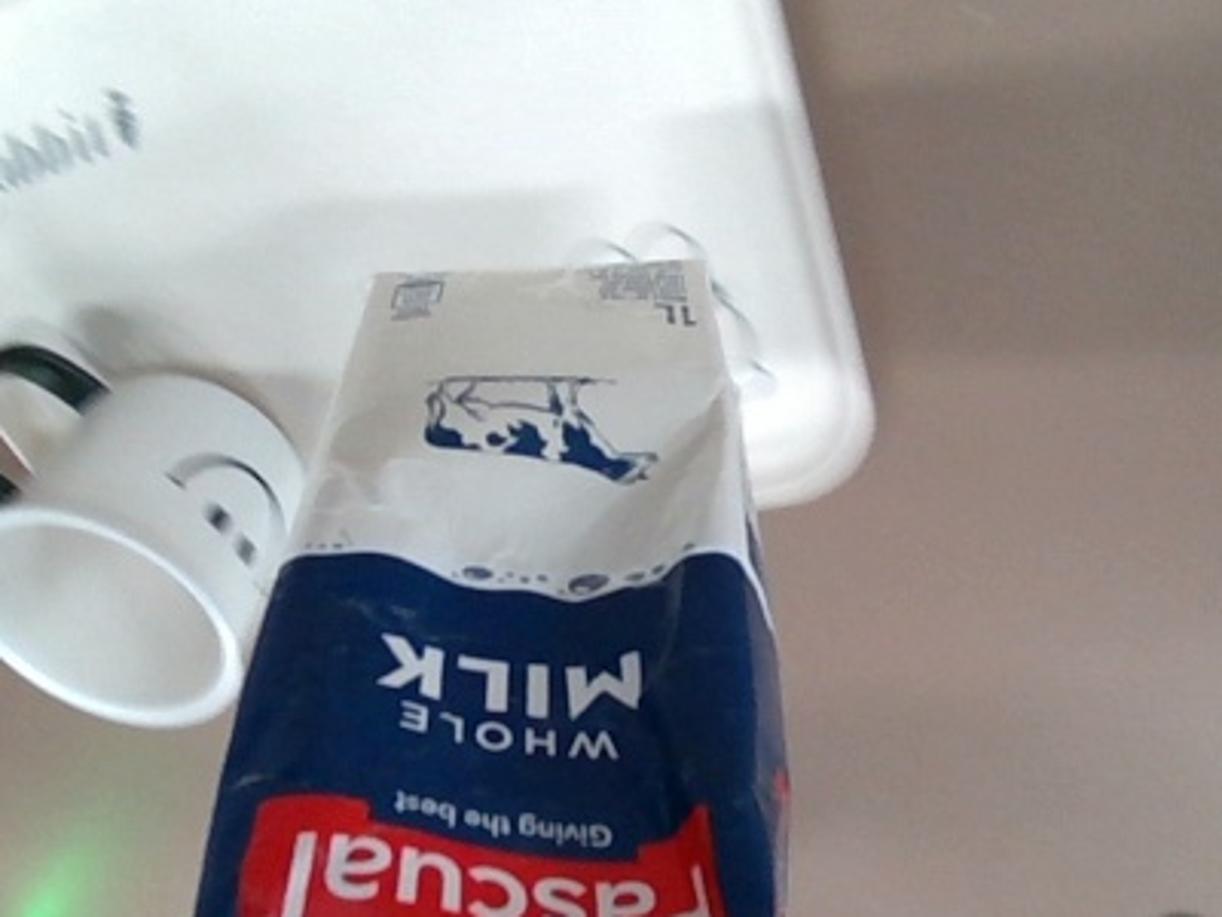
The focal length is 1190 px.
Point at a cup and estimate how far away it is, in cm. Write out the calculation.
Position in the image: (114, 573)
Edges: (43, 688), (143, 374)
Apparent size = √((143 − 43)² + (688 − 374)²) = 330 px
True size ≈ 11.2 cm
Distance from the camera = focal length × true size ÷ apparent size = 1190 × 11.2 ÷ 330 = 40.4 cm
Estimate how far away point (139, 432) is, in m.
0.382
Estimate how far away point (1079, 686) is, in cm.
45.2
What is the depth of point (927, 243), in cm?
34.4
